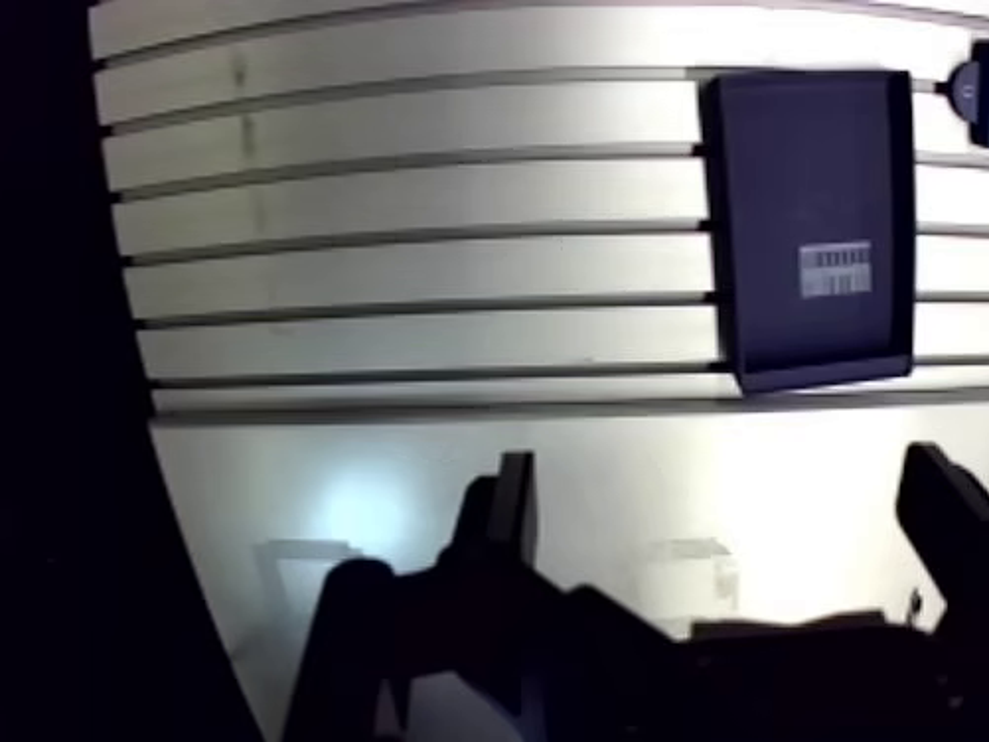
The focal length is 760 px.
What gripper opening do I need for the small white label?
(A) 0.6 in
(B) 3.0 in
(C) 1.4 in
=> C
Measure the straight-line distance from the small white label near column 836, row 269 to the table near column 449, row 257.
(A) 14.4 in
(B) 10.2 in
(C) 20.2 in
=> B
